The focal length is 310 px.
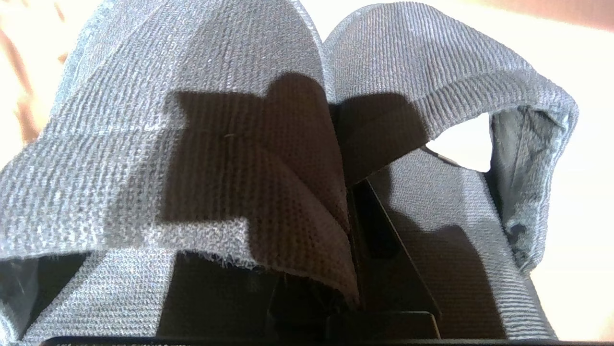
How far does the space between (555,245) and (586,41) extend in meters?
0.29

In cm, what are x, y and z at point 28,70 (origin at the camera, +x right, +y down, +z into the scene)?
(-39.8, -14.5, 43.4)

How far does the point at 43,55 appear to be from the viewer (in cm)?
42.5

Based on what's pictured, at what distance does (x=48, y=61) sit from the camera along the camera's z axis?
42.7cm

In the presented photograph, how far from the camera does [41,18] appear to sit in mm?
408

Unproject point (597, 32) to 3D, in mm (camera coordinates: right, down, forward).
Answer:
(344, -167, 365)

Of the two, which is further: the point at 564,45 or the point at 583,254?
the point at 583,254

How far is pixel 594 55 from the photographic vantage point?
374 millimetres

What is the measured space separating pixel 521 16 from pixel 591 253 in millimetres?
366

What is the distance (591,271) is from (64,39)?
83.8 cm

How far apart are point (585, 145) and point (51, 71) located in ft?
2.44

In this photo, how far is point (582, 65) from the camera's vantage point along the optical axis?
0.38 meters

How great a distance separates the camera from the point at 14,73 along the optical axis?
0.44 m

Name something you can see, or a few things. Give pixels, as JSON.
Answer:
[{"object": "slippers", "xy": [201, 158]}]

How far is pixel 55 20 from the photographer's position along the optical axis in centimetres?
40.9

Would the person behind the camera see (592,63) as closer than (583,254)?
Yes

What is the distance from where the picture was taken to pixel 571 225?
45.0cm
